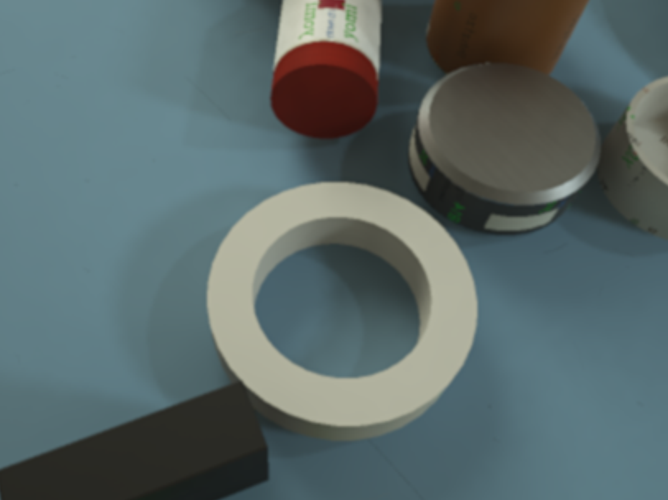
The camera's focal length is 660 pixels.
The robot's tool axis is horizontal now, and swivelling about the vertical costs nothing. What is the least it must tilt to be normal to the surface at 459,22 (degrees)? 0
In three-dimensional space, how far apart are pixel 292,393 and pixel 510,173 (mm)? 140
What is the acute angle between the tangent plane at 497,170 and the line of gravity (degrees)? 90
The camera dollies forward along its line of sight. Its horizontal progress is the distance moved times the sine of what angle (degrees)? 30
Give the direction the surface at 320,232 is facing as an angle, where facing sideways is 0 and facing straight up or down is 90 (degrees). 0
